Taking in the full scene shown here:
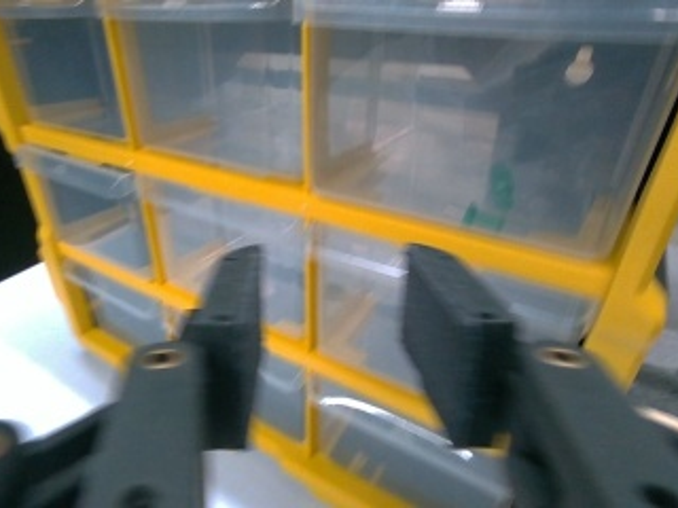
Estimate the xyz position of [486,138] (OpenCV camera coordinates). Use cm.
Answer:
(5.0, -4.0, 16.4)

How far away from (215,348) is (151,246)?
0.790 ft

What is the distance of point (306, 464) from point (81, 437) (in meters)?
0.27

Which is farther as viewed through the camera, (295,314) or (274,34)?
(295,314)

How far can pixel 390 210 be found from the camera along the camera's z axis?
19.6 centimetres

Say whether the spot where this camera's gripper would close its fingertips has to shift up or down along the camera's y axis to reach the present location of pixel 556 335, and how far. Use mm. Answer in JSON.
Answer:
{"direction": "down", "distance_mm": 23}

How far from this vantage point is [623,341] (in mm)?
163

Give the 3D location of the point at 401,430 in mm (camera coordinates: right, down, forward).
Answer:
(31, 91, 239)

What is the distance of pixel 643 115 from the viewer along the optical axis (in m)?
0.14

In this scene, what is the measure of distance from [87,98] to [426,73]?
0.691 ft

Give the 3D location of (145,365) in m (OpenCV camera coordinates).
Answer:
(-0.029, 0.017, 0.066)

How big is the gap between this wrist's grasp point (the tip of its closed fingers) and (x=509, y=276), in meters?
0.09

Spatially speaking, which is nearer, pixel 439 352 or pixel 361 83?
pixel 439 352

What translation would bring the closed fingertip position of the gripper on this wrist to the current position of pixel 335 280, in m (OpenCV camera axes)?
(0.000, 0.007, 0.117)

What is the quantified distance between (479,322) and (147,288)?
0.28 m

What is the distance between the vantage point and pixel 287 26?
0.589ft

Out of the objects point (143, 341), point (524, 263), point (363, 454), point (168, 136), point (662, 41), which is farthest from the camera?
point (143, 341)

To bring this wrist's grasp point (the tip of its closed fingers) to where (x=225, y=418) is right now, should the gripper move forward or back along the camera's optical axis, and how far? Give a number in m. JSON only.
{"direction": "back", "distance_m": 0.034}

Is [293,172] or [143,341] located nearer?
[293,172]

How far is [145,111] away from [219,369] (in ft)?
0.69

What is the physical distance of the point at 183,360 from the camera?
0.07 m

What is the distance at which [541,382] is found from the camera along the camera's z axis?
2.61 inches

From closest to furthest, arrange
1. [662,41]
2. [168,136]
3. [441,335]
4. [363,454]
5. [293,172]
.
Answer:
[441,335]
[662,41]
[293,172]
[168,136]
[363,454]

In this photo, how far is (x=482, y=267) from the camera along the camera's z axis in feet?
0.59

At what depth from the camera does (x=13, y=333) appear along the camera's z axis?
0.43m

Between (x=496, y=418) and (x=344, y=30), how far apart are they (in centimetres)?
14.4

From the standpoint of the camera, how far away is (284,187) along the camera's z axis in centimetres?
21.7
